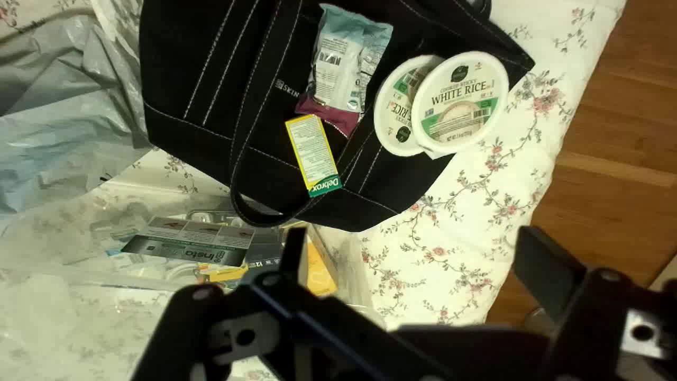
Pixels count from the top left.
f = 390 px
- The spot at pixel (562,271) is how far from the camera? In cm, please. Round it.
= 13
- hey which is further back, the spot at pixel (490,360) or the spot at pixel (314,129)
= spot at pixel (314,129)
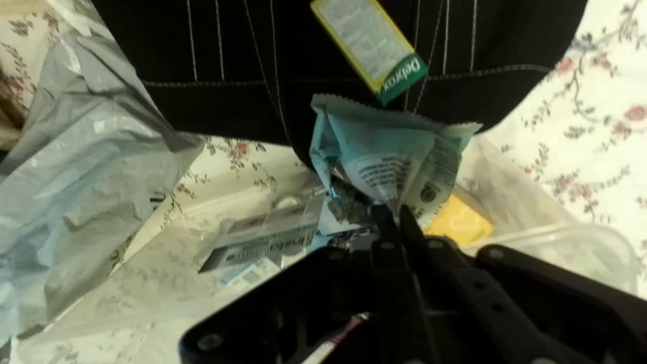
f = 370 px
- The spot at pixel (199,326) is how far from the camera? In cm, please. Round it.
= 9
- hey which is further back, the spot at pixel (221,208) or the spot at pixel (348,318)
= spot at pixel (221,208)
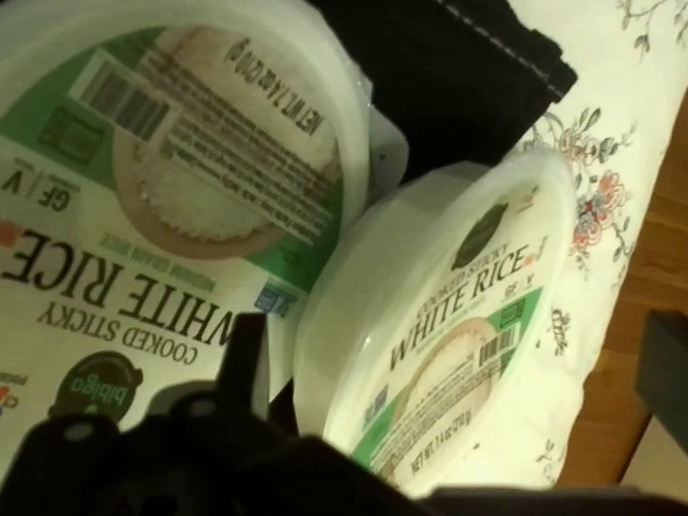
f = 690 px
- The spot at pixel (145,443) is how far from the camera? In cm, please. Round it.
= 11
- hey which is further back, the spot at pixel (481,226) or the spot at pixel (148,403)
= spot at pixel (481,226)
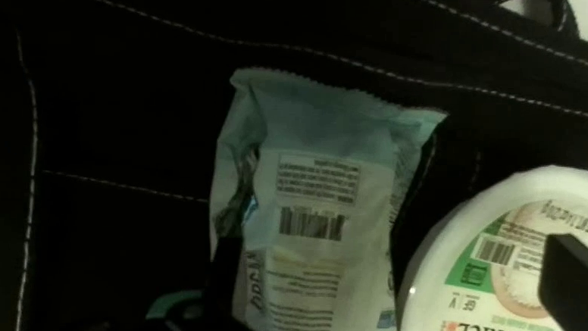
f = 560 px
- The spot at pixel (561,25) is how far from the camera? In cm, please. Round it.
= 25
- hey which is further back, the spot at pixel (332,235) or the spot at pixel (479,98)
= spot at pixel (479,98)
